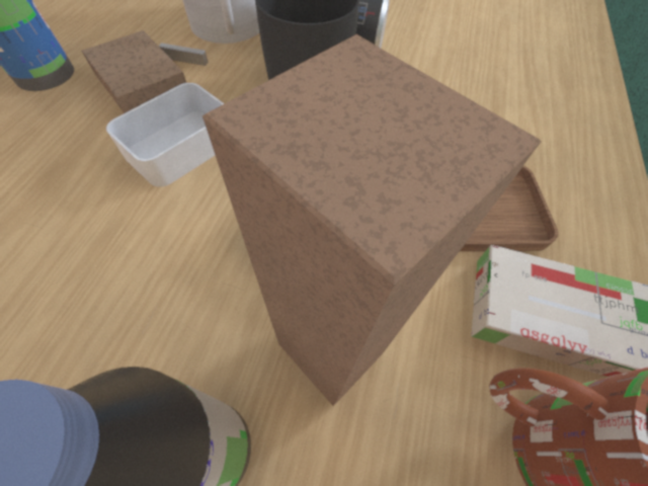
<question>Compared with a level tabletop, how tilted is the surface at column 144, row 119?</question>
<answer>90°</answer>
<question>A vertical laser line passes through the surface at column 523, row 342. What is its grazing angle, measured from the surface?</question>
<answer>1°</answer>
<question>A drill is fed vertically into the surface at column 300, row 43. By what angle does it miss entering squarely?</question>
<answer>89°</answer>
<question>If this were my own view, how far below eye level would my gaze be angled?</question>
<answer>59°</answer>
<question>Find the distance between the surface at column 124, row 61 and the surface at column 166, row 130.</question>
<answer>9.1cm</answer>
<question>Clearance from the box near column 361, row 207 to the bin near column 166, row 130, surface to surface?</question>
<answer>17.7cm</answer>
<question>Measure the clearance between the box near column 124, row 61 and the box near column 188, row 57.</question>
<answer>0.5cm</answer>
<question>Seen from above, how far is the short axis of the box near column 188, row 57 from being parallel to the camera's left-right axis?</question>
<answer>79°</answer>
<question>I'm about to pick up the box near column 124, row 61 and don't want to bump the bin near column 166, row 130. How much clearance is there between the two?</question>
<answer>2.5cm</answer>
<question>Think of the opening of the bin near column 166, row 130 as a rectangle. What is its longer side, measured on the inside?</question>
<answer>9.0cm</answer>
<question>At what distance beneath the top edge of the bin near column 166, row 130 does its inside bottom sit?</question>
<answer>3.1cm</answer>
